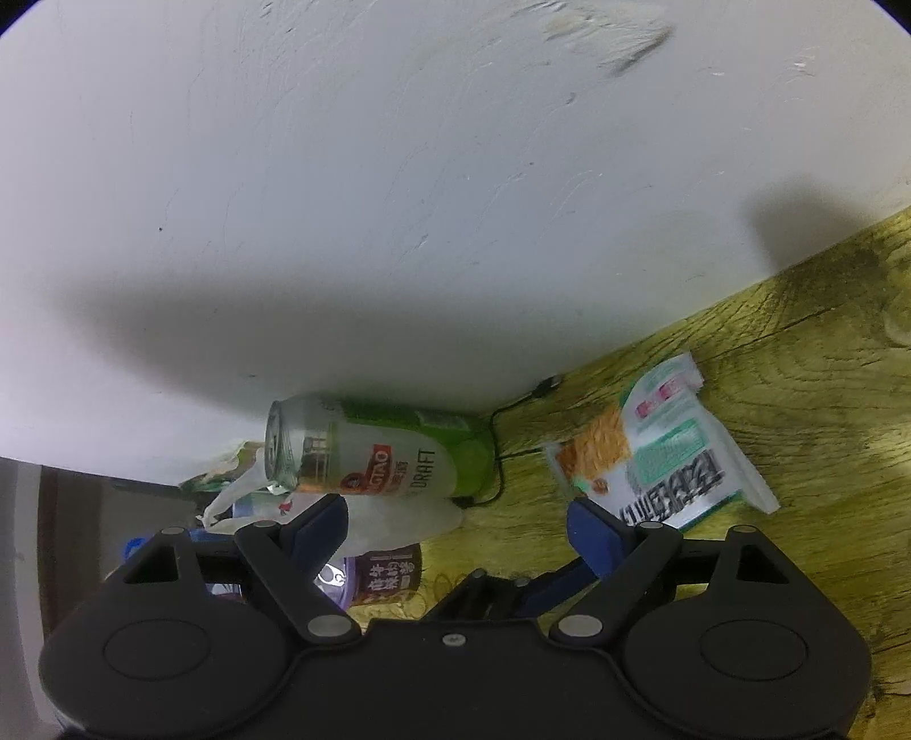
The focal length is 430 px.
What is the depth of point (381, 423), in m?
0.273
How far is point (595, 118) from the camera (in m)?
0.092
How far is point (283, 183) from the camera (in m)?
0.108
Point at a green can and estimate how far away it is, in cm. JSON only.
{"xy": [324, 445], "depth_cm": 24.8}
